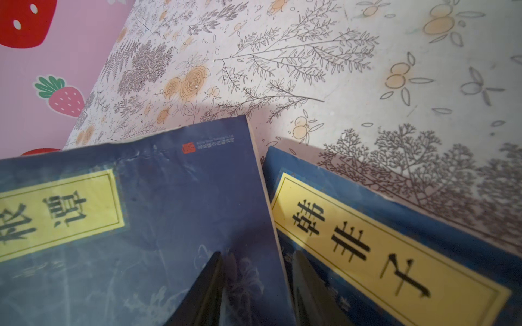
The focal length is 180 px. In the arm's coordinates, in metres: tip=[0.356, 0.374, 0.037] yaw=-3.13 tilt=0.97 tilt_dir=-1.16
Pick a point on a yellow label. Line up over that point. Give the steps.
Yellow label: at (428, 291)
Where the gripper would land: (256, 263)
Offset right in the image ≈ 0.069 m
Offset up in the image ≈ -0.007 m
Image right, in the arm's axes = (cos(yaw), sin(yaw)) = (cos(-3.13), sin(-3.13)) = (-1.000, -0.012)
Image up, in the arm's axes = (-sin(yaw), cos(yaw)) = (0.012, -1.000)
Move = offset right × image right + offset up × image up = 0.069 × (-1.000, -0.012) + (-0.007) × (0.012, -1.000) = (-0.069, 0.006) m
Target = tip + move = (0.356, 0.374) + (-0.069, 0.006) = (0.287, 0.380) m
Distance to move = √((-0.069)² + 0.006²) = 0.069 m
Lined up before moving (within 0.02 m)? 0.069 ≥ 0.02, so no
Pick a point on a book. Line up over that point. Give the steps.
Book: at (118, 218)
Where the gripper would land: (256, 263)
Offset right in the image ≈ -0.051 m
Offset up in the image ≈ 0.020 m
Image right, in the arm's axes = (cos(yaw), sin(yaw)) = (cos(-3.13), sin(-3.13)) = (-1.000, -0.012)
Image up, in the arm's axes = (-sin(yaw), cos(yaw)) = (0.012, -1.000)
Move = offset right × image right + offset up × image up = -0.051 × (-1.000, -0.012) + 0.020 × (0.012, -1.000) = (0.051, -0.019) m
Target = tip + move = (0.356, 0.374) + (0.051, -0.019) = (0.407, 0.355) m
Distance to move = √(0.051² + (-0.019)²) = 0.054 m
Lined up before moving (within 0.02 m)? 0.054 ≥ 0.02, so no
